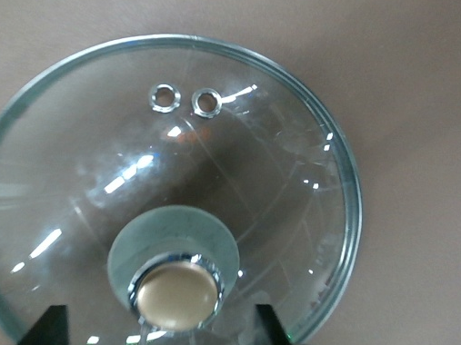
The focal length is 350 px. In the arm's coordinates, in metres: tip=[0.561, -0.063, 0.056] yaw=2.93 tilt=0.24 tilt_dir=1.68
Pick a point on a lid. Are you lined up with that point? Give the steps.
Lid: at (164, 185)
Where the gripper would land: (161, 315)
Error right in the image ≈ 0.005 m
Error up in the image ≈ 0.044 m
Image right, in the arm's axes = (cos(yaw), sin(yaw)) = (cos(2.93), sin(2.93)) = (-0.978, 0.210)
Image up, in the arm's axes = (-sin(yaw), cos(yaw)) = (-0.210, -0.978)
Move = error right · image right + error up · image up = 0.005 · (-0.978, 0.210) + 0.044 · (-0.210, -0.978) = (-0.014, -0.042) m
Target = tip + move = (0.561, -0.063) + (-0.014, -0.042) = (0.547, -0.105) m
Distance to move = √((-0.014)² + (-0.042)²) = 0.044 m
Lined up (within 0.02 m)? 0.044 ≥ 0.02, so no
